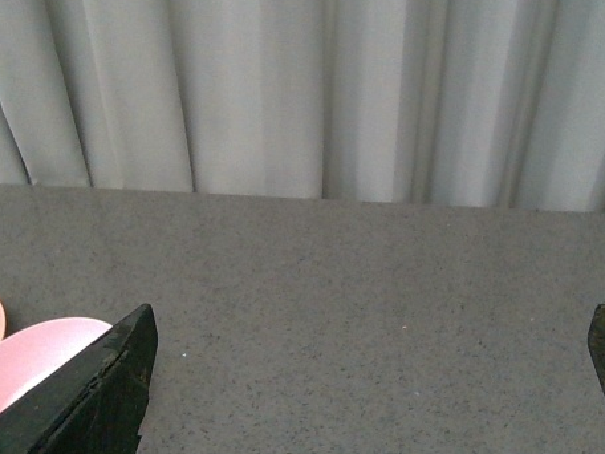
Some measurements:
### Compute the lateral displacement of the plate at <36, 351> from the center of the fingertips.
About 240 mm left, I think.

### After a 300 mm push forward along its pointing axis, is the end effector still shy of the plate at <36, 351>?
no

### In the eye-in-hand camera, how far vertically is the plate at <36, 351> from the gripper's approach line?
Around 253 mm down, I think.

